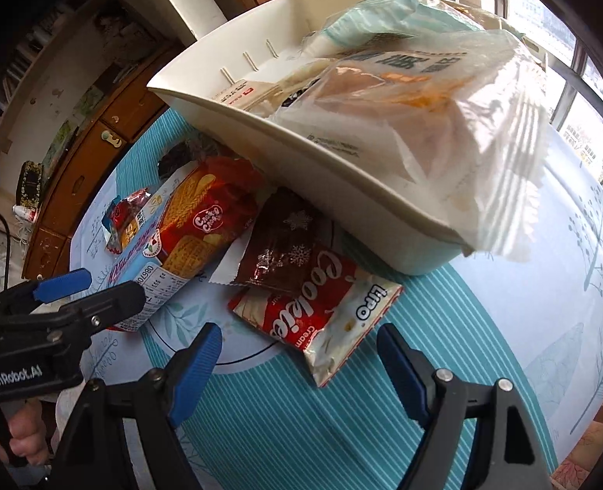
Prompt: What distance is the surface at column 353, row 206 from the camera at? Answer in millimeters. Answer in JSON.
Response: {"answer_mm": 82}

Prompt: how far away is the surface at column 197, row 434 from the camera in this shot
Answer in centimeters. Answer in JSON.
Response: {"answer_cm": 12.7}

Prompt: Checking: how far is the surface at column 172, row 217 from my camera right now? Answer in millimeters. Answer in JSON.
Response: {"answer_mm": 121}

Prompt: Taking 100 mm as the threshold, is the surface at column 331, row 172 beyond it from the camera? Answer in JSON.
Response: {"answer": false}

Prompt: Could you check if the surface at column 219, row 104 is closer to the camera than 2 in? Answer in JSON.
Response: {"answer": false}

